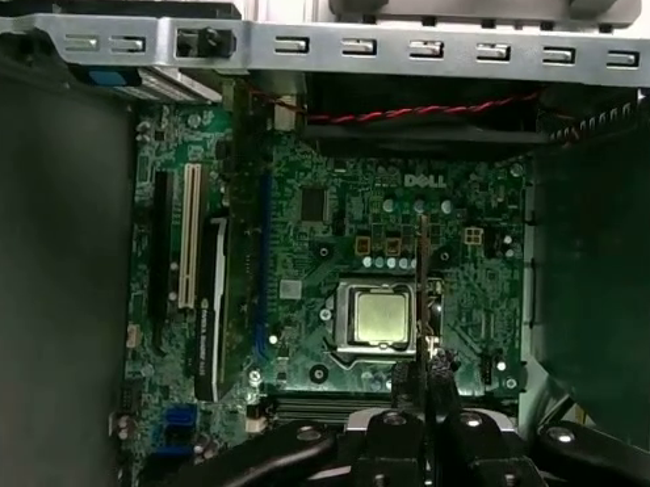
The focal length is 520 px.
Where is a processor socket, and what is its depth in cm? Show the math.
Pixel: (374, 309)
Endpoints: (374, 354), (376, 278)
Size in the image = √((376 − 374)² + (354 − 278)²) = 76 px
True size ≈ 4.6 cm
Distance from the camera = focal length × true size / size in the image = 520 × 4.6 / 76 = 31.5 cm
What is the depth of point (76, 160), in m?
0.260
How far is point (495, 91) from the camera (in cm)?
18.2
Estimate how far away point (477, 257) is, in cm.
32.6
